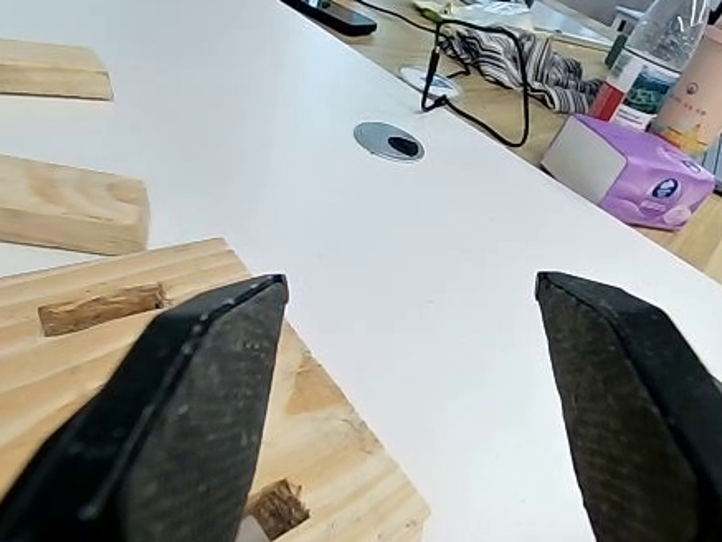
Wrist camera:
* **point (232, 256) z-depth (millimeters):** 215
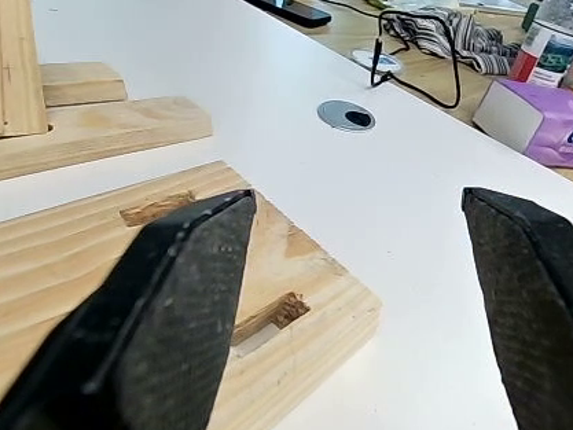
* **point (517, 390) z-depth (millimeters):** 69
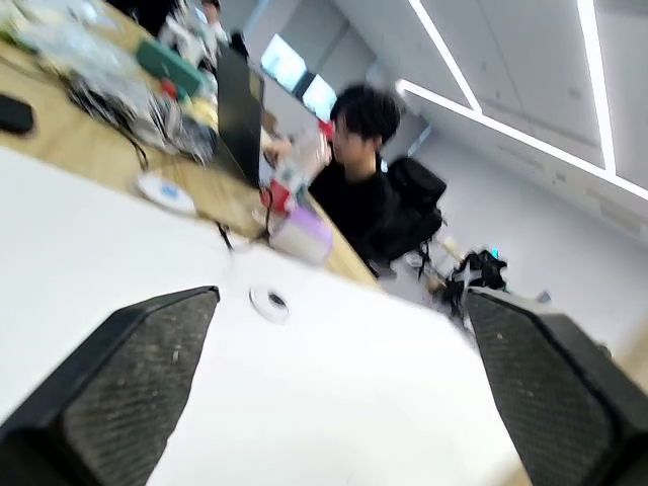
* **point (309, 147) z-depth (millimeters):** 560
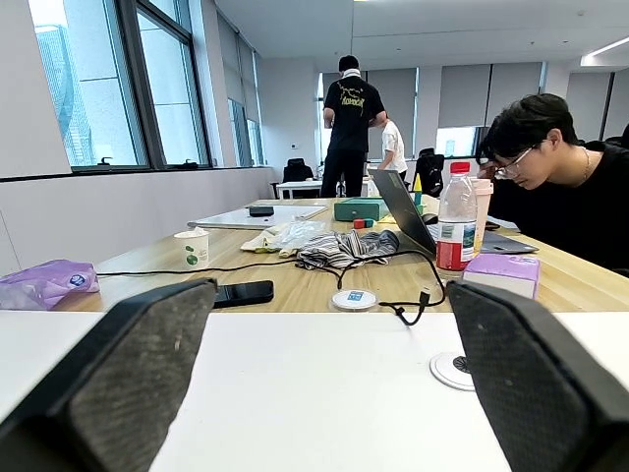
* **point (346, 211) z-depth (millimeters):** 1040
